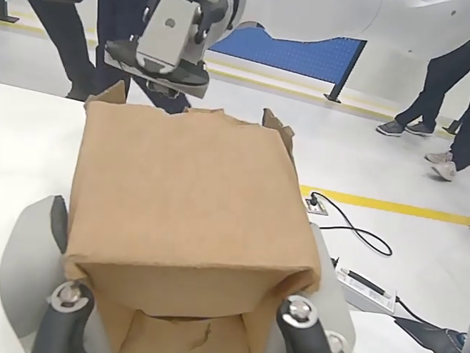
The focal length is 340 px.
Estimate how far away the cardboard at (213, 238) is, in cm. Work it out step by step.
True size ~ 7.3 cm
Endpoints: (69, 225), (317, 249)
Size in the image = sqrt((317 - 69)**2 + (249 - 225)**2) = 249 px
Distance from the camera = focal length * true size / size in the image = 340 * 7.3 / 249 = 10.0 cm
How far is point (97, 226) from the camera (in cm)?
9.9
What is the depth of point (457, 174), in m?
2.59
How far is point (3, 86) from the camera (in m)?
0.55
